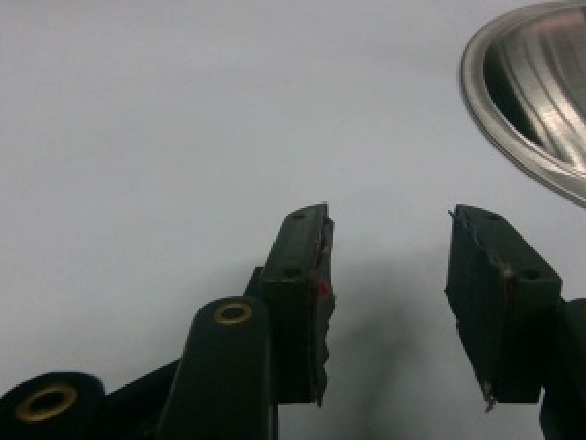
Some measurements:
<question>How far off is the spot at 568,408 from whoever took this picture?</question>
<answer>It's about 5.7 centimetres away.</answer>
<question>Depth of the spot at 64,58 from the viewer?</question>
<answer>Close to 21.3 centimetres.</answer>
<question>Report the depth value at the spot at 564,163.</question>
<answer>About 14.4 centimetres.</answer>
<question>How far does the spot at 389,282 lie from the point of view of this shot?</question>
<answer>Estimated at 12.6 centimetres.</answer>
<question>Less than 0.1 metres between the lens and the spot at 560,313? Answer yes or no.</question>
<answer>Yes.</answer>
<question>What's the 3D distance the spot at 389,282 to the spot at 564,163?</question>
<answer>About 7.8 centimetres, straight-line.</answer>
